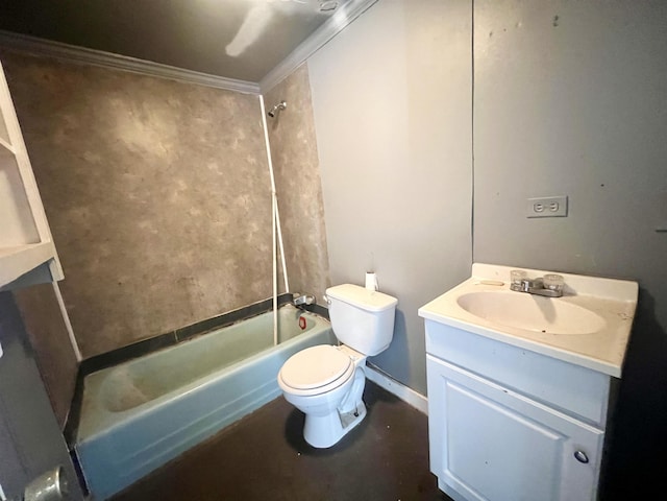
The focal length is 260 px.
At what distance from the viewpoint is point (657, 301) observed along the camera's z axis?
0.81 metres

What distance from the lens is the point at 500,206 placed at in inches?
42.4

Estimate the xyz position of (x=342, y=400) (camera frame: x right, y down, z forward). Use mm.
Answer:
(49, 831, 1422)

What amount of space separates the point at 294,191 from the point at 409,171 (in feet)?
3.60

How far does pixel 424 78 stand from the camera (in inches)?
47.2

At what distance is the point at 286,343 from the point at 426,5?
201 centimetres

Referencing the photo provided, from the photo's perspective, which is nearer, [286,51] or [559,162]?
[559,162]

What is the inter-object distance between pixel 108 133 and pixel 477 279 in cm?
235

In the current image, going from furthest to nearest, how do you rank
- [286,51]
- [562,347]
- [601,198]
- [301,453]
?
[286,51]
[301,453]
[601,198]
[562,347]

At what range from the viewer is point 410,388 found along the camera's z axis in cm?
160

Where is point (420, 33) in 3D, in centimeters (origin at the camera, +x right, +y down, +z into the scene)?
(40, -99, 117)

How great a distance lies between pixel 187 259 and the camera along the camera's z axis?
2.00 metres

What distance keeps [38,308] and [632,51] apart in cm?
248

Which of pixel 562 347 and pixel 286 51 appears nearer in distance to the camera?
pixel 562 347

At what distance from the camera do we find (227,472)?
4.27ft

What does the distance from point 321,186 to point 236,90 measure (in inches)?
45.3

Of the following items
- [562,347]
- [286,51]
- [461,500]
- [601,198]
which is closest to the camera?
[562,347]

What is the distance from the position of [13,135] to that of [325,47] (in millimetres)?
1559

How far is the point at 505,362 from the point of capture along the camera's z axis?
77 cm

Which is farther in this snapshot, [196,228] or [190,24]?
[196,228]

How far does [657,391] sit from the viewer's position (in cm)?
85

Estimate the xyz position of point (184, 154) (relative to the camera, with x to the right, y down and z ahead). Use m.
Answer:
(-1.13, -0.72, 1.94)

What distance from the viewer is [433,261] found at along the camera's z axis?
52.7 inches
